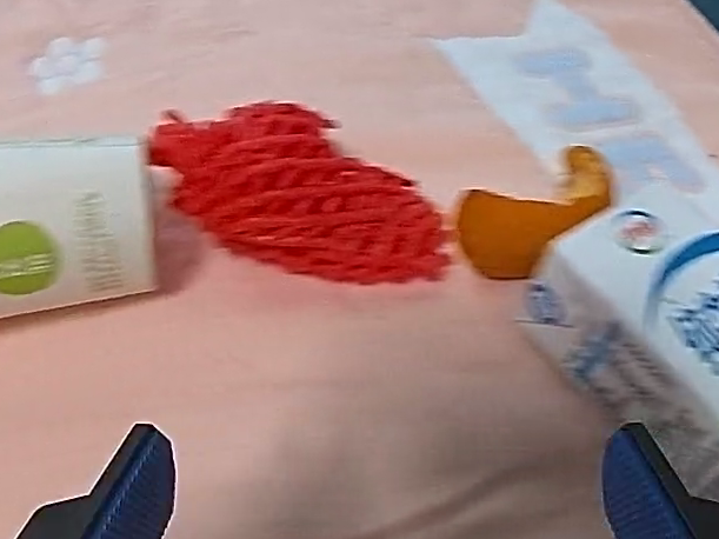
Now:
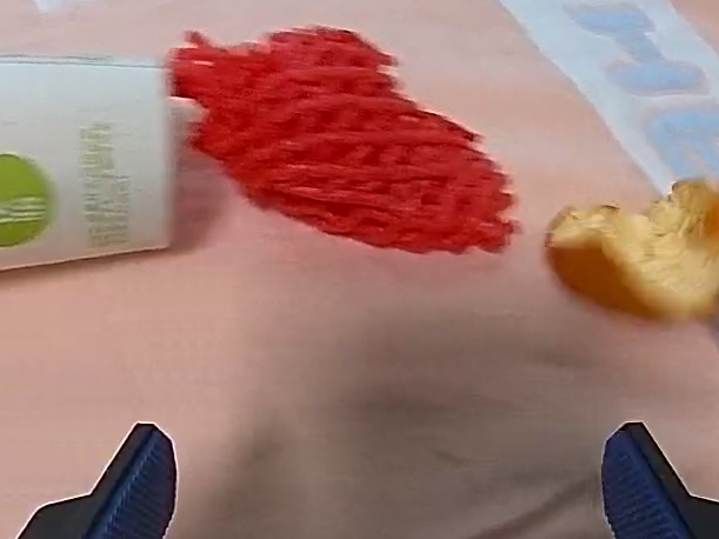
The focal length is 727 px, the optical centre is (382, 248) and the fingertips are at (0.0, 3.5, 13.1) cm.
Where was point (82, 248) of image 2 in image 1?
[85, 294]
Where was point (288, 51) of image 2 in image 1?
[242, 124]
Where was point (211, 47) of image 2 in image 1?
[182, 123]
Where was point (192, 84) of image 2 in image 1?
[167, 155]
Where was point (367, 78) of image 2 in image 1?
[306, 143]
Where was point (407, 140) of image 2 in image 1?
[344, 192]
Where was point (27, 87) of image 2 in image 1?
[31, 167]
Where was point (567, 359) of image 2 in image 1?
[496, 367]
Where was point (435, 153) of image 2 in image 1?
[370, 200]
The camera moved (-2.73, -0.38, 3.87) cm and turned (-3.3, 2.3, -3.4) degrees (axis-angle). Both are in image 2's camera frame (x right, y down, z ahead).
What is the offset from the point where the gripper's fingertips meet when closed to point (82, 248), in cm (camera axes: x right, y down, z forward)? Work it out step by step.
Match in image 1: (85, 294)
Lens distortion: too large to triangulate
Depth ≈ 17.4 cm
Right of the camera ≈ -7.6 cm
Down from the camera ≈ 0.0 cm
Offset = (right, down, depth) - fingertips = (-7.6, 0.0, 17.4) - (0.0, 3.5, 13.1) = (-7.6, -3.5, 4.3) cm
If I closed now, would that point be between the fingertips? no
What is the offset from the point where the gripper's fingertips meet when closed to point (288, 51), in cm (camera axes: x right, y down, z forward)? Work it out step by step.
Match in image 1: (242, 124)
Lens distortion: small
Without the rotation = (242, 124) rotated by (3.3, -2.3, 3.4) degrees = (219, 70)
Disparity in x = 219 - 288 = -69 px
Pixels from centre = 219 - 382 = -163 px
Depth = (focal length · move right - pixels from centre · move ahead) / disparity = (727 · (-2.73) - (-163) · 3.87) / (-69) = (-1984.71 - (-630.81)) / (-69) = -1353.9 / (-69) = 19.6 cm
Right of the camera ≈ -2.6 cm
Down from the camera ≈ -5.5 cm
Offset = (right, down, depth) - fingertips = (-2.6, -5.5, 19.6) - (0.0, 3.5, 13.1) = (-2.6, -9.0, 6.5) cm
If I closed now, would that point be between the fingertips? no
